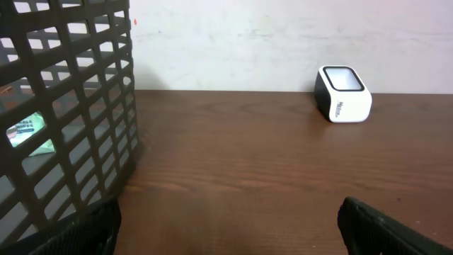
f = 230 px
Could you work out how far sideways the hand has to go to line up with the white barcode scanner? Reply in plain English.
I'd say 22.5 centimeters to the right.
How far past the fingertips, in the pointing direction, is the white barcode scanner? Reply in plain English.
Something like 36.7 centimeters.
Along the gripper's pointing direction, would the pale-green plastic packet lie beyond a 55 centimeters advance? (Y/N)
N.
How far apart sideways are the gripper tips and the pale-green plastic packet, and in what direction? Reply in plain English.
Maybe 28.1 centimeters to the left.
